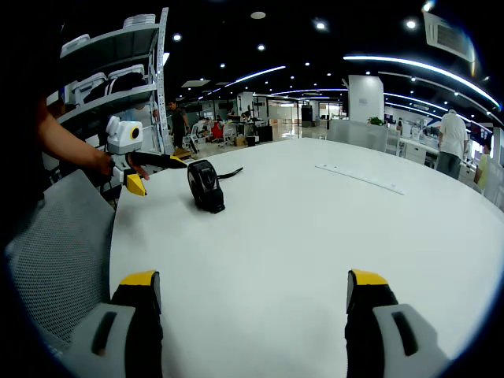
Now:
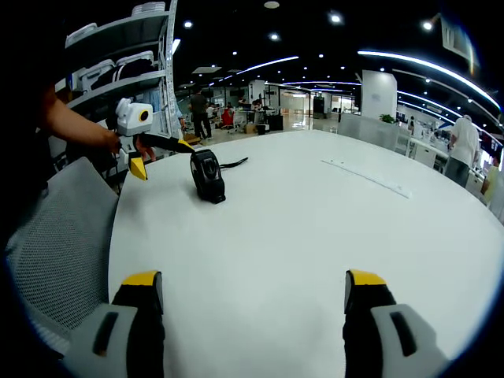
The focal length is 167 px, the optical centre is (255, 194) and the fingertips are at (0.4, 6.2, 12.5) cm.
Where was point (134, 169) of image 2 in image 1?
[131, 186]
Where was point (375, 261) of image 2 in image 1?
[374, 260]
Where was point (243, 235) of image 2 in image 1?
[245, 241]
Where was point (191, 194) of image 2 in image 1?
[189, 205]
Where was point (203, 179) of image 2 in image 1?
[202, 189]
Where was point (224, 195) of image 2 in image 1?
[223, 204]
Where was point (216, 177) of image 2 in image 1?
[215, 187]
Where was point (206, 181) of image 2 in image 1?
[205, 191]
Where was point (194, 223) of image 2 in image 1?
[193, 233]
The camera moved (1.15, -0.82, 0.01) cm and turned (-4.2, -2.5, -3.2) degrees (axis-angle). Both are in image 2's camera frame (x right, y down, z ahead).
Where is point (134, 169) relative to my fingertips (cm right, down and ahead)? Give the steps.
Same point in image 1: (131, 186)
Lens distortion: too large to triangulate
Depth ≈ 22.1 cm
Right of the camera ≈ -20.1 cm
Down from the camera ≈ -4.1 cm
From the fingertips = (right, down, depth) - fingertips = (-20.1, -4.1, 22.1) - (0.4, 6.2, 12.5) = (-20.5, -10.3, 9.6) cm
Is that point where the fingertips would close? no
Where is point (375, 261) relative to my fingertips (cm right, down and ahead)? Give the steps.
Same point in image 1: (374, 260)
Lens distortion: too large to triangulate
Depth ≈ 16.9 cm
Right of the camera ≈ 16.2 cm
Down from the camera ≈ 9.0 cm
From the fingertips = (right, down, depth) - fingertips = (16.2, 9.0, 16.9) - (0.4, 6.2, 12.5) = (15.8, 2.8, 4.4) cm
Is that point where the fingertips would close? no
